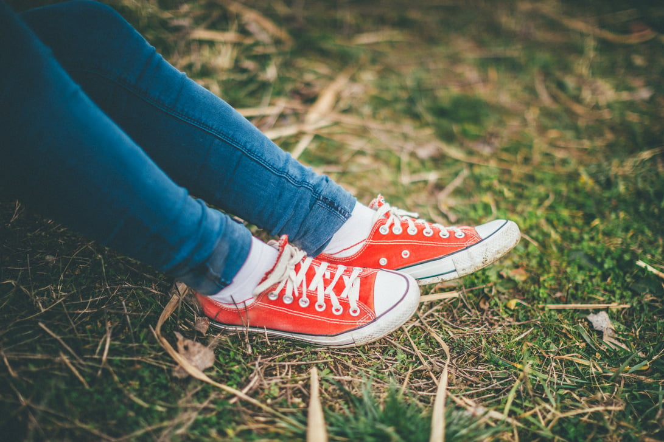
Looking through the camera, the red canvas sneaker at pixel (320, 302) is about 20.7 inches away.
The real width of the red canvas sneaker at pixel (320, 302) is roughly 3.8 inches.
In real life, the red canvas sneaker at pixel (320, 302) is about 9.9 inches long.
